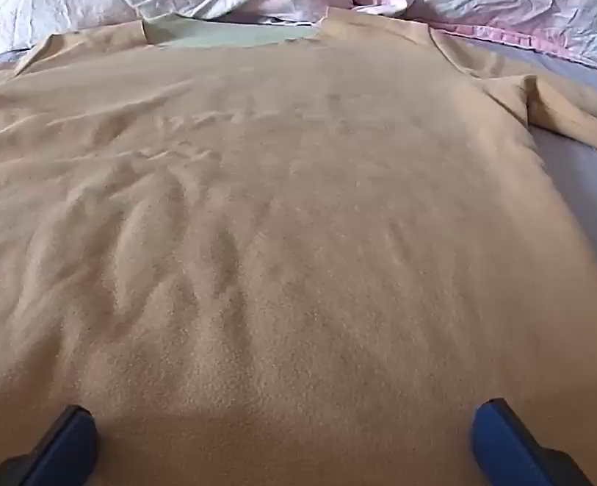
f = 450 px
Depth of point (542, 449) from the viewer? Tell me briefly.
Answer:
8.0 cm.
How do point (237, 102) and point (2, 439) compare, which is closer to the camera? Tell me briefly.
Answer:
Point (2, 439) is the nearer one.
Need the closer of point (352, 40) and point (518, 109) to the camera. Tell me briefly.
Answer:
The closer one is point (518, 109).
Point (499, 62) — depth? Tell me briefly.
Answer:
It's roughly 35.1 cm from the lens.
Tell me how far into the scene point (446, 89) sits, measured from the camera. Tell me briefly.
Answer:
Roughly 27.7 cm.
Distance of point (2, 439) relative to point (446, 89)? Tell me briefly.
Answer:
Just about 29.8 cm.
